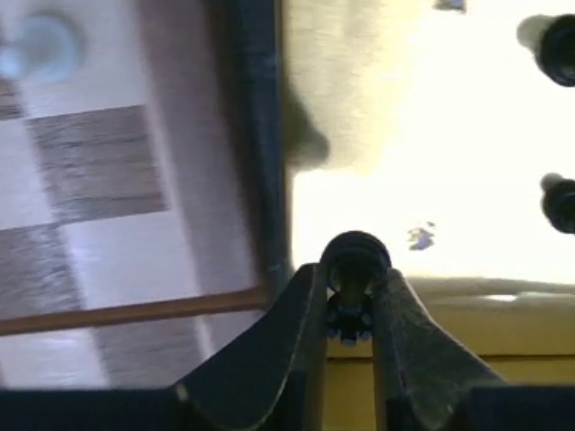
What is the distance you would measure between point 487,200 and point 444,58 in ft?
0.156

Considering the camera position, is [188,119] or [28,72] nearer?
[28,72]

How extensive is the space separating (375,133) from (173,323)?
0.082m

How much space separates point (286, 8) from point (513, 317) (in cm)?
12.6

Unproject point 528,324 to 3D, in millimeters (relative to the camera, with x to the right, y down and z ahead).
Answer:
(83, 38, 221)

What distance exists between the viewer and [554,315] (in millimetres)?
219

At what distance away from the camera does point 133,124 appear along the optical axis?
0.175 meters

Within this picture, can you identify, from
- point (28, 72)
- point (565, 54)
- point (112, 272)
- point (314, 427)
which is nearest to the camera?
point (314, 427)

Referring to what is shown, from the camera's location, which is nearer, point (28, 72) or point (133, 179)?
point (28, 72)

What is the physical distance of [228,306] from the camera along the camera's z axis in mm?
197

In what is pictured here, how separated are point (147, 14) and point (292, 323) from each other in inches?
3.74

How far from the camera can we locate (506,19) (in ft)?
0.590

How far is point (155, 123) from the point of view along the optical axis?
0.175 metres

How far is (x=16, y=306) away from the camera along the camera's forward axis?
0.199m

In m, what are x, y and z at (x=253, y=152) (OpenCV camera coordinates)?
(-0.009, -0.017, 0.182)

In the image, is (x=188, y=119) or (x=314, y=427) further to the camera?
(x=188, y=119)

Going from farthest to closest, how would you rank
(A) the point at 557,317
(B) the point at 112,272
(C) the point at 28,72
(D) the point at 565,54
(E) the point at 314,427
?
(A) the point at 557,317 > (B) the point at 112,272 > (D) the point at 565,54 > (C) the point at 28,72 > (E) the point at 314,427

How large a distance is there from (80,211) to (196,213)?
1.23 inches

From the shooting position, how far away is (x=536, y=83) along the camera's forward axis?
0.187 meters

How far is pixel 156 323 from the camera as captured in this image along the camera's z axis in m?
0.200

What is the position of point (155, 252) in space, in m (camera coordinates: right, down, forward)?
(-0.036, 0.010, 0.190)

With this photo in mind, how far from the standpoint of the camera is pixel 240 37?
18.6 cm

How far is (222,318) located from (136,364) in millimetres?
31
